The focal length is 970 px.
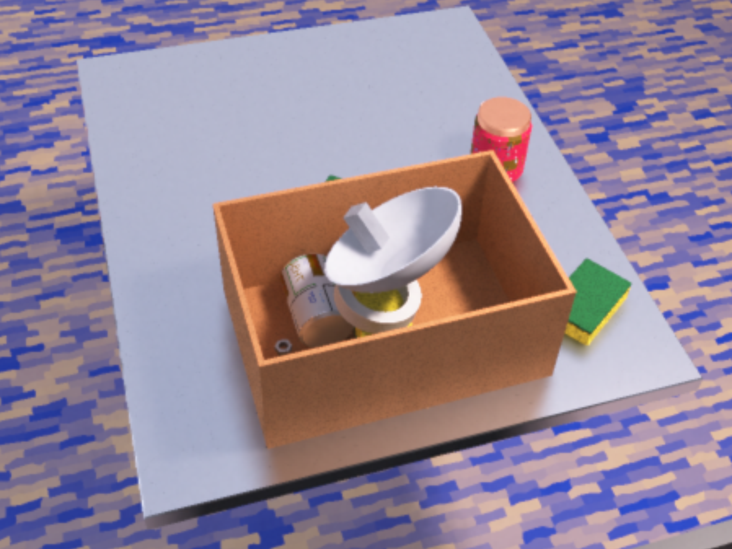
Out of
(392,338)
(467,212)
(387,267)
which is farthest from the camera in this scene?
(467,212)

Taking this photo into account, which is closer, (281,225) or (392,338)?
(392,338)

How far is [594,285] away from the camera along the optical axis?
132.6cm

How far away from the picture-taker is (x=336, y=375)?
3.649ft

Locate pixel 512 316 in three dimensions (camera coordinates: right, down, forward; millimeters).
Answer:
(172, 50, 1133)

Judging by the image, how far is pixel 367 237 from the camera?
48.08 inches

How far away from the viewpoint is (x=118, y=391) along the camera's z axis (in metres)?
2.37

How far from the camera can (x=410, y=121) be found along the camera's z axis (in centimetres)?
159.5

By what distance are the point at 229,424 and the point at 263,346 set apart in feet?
0.40

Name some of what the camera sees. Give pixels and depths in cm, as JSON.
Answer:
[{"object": "can", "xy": [313, 302], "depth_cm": 123.9}, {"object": "jar", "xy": [504, 132], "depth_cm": 141.9}, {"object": "sponge", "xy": [594, 300], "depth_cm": 130.9}, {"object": "block", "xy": [366, 227], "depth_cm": 121.1}]

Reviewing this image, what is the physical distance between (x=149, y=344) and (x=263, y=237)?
205 mm

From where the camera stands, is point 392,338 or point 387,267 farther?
point 387,267

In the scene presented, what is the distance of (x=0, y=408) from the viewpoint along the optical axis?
232.8 centimetres

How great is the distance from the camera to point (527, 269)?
1251mm

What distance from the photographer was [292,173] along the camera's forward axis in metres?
1.50

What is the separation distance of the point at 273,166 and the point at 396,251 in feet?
1.18

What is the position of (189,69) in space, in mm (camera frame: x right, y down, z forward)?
(-303, -354, 1670)

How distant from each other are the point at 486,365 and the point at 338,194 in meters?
0.29
